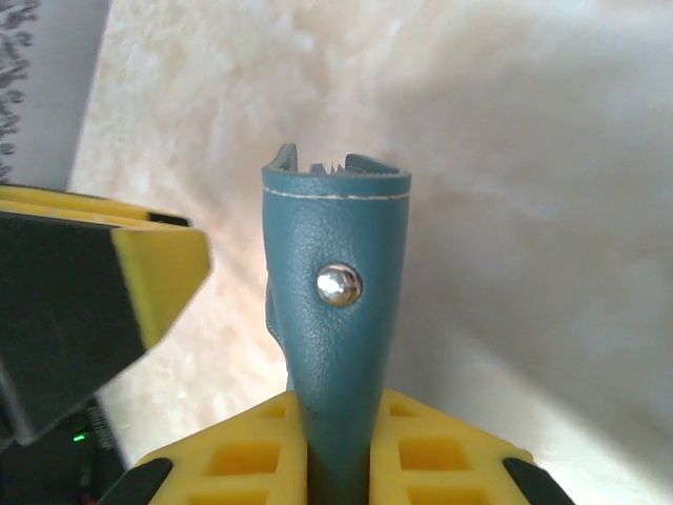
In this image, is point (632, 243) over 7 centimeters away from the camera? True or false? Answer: True.
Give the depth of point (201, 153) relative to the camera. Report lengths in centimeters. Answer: Estimated at 25 centimeters.
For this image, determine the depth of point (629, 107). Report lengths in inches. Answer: Close to 4 inches.
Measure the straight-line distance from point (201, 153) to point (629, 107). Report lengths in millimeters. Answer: It's about 212 millimeters.
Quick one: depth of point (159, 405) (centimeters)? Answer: 27 centimeters or so.
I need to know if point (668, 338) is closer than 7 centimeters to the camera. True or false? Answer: False.
